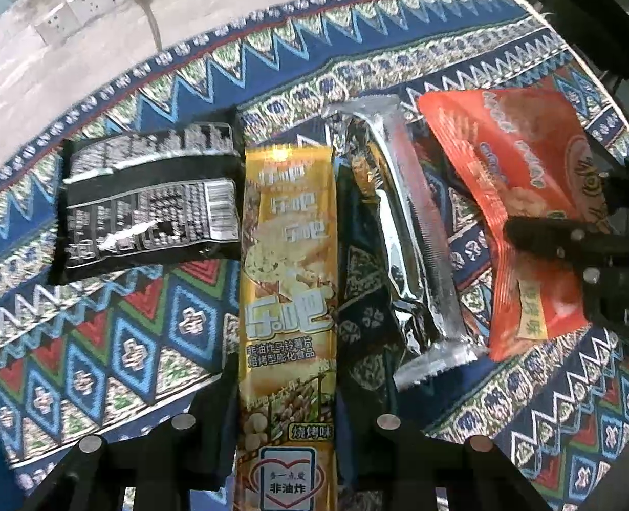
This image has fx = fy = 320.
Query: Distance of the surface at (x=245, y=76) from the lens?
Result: 17.4 cm.
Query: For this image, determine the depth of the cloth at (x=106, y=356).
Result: 13.2 cm.
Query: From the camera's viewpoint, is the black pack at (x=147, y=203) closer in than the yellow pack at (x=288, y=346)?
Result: No.
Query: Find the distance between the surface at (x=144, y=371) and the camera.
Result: 13.3 cm.
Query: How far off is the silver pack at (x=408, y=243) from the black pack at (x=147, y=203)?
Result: 12.0 cm.
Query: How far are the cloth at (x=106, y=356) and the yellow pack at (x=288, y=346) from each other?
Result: 10.6 cm.
